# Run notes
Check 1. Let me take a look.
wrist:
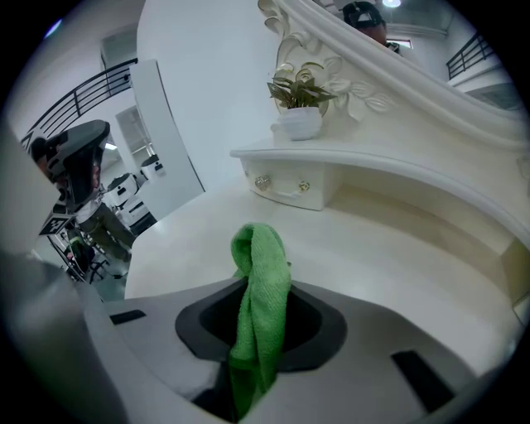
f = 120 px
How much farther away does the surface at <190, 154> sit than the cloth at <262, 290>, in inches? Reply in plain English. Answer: Roughly 36.3 inches.
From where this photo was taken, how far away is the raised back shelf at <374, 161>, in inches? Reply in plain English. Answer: Approximately 3.2 inches.
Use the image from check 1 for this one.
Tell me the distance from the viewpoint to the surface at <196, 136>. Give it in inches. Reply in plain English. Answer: 26.4 inches.
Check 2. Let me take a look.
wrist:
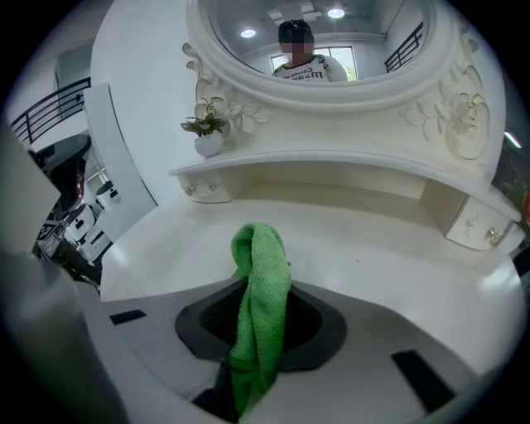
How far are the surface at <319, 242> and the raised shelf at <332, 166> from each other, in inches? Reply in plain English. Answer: Looks like 6.5 inches.
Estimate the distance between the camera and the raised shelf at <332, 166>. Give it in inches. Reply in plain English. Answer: It's 8.6 inches away.
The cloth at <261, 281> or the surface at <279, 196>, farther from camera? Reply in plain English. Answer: It's the surface at <279, 196>.
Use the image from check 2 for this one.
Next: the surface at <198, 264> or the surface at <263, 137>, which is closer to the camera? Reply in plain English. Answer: The surface at <198, 264> is the nearer one.
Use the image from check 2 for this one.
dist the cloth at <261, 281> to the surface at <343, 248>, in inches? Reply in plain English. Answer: They're about 4.1 inches apart.
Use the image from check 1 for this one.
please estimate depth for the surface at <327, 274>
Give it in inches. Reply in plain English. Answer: Roughly 4.2 inches from the viewpoint.
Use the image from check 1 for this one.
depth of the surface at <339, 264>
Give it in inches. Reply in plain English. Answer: Approximately 4.4 inches.
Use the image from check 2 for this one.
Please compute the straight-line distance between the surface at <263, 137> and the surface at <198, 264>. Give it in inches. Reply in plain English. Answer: roughly 10.5 inches
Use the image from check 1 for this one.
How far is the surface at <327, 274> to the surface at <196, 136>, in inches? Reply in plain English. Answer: It comes to 37.4 inches.
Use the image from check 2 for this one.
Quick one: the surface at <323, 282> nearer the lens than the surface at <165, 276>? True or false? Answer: True
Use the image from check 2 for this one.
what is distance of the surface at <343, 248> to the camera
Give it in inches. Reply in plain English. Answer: 5.0 inches or so.
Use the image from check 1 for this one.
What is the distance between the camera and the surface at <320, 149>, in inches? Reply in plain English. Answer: The camera is 4.4 inches from the surface at <320, 149>.
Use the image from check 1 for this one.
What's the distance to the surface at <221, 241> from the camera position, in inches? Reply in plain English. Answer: I'd say 6.8 inches.
